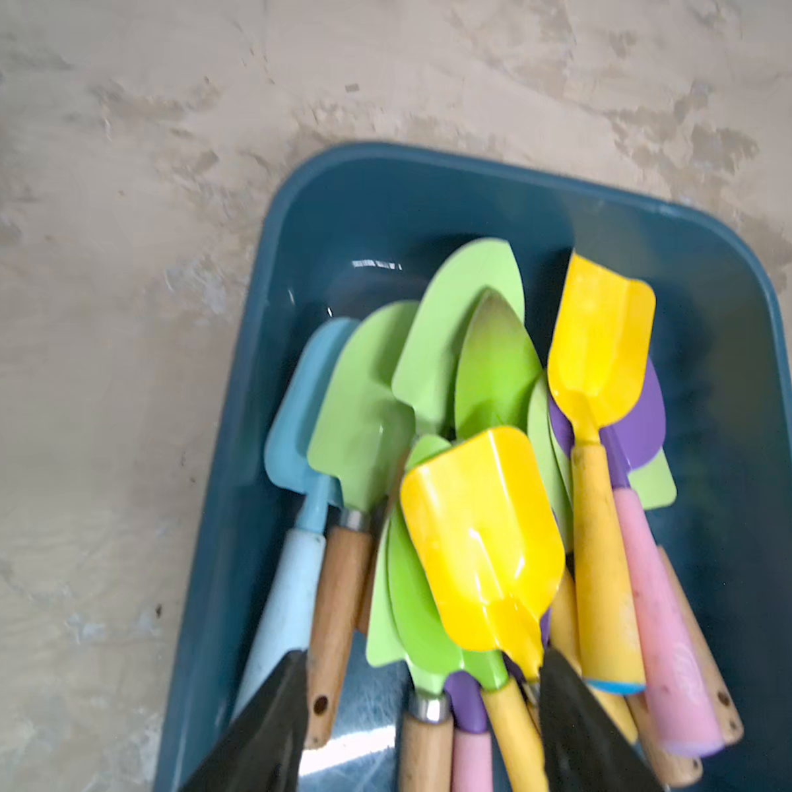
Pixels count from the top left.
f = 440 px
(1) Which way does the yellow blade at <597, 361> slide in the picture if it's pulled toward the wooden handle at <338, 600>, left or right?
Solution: left
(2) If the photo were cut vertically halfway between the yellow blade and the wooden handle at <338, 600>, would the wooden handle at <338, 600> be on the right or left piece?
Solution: left
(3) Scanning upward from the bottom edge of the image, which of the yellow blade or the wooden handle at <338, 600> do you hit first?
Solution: the wooden handle
